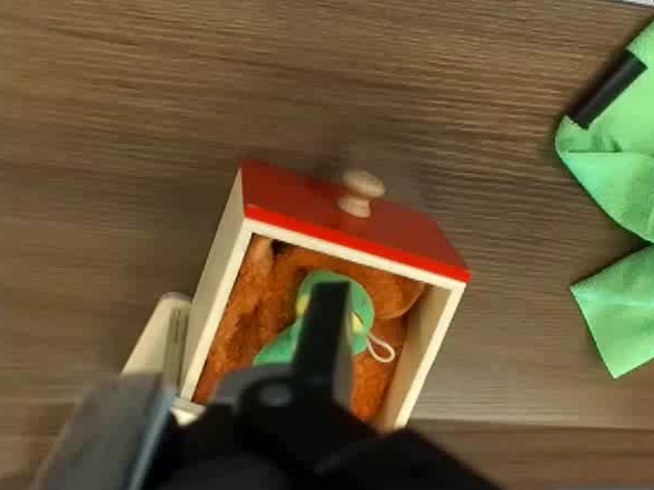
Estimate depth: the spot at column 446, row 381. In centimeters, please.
52.3 centimeters.
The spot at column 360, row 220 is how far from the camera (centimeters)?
41.6 centimeters.
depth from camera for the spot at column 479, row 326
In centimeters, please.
50.7 centimeters.
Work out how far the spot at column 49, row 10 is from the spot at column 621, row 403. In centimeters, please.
42.1 centimeters.
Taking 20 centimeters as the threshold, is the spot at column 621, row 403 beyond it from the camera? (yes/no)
Yes.
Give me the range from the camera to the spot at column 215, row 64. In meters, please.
0.436 meters.
